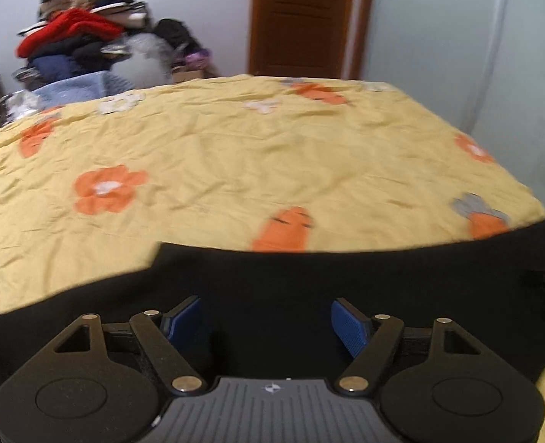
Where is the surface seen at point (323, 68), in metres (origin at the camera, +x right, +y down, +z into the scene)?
(0.466, -1.399, 2.305)

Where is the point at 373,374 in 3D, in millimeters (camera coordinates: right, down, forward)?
(26, 38, 61)

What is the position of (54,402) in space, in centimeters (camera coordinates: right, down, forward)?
(-5.0, 4.1, 4.0)

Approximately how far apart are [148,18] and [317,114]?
1.92m

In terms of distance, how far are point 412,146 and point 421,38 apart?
0.85 metres

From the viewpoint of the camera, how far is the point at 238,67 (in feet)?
7.09

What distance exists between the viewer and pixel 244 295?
0.630 ft

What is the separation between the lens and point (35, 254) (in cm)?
20.2

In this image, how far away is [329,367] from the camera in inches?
6.26

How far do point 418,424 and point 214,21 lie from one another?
2.48 m

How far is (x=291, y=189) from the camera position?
0.957 feet

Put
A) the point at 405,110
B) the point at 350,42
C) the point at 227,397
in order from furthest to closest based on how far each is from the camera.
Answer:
1. the point at 350,42
2. the point at 405,110
3. the point at 227,397

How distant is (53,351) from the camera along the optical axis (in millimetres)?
58

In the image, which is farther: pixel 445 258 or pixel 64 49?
pixel 64 49

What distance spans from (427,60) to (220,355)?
1.18 meters

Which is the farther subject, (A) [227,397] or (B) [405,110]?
(B) [405,110]

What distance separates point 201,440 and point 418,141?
1.572ft

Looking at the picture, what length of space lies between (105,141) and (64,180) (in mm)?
102

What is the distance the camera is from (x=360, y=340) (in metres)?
0.10

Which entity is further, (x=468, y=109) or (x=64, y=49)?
(x=64, y=49)

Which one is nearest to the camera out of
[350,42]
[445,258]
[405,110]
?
[445,258]

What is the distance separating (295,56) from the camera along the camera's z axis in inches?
85.54

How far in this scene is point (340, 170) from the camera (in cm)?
32.4
